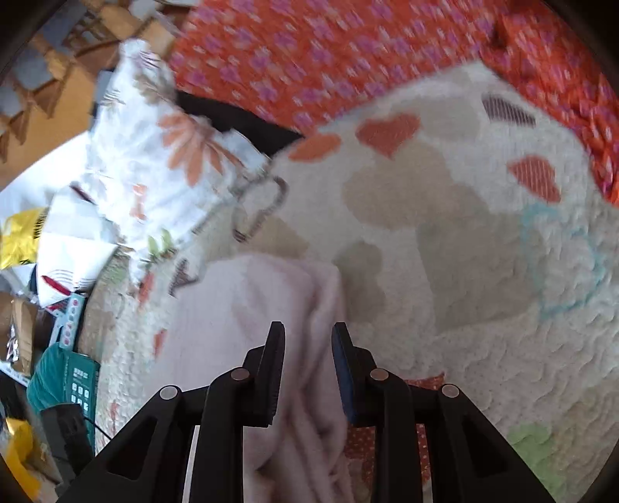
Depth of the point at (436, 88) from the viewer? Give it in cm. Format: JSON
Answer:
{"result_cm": 24.1}
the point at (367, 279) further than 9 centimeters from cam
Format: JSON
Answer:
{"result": true}
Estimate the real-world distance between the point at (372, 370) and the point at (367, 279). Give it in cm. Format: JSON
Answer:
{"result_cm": 11.3}
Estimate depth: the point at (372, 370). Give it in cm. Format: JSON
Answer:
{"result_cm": 8.0}
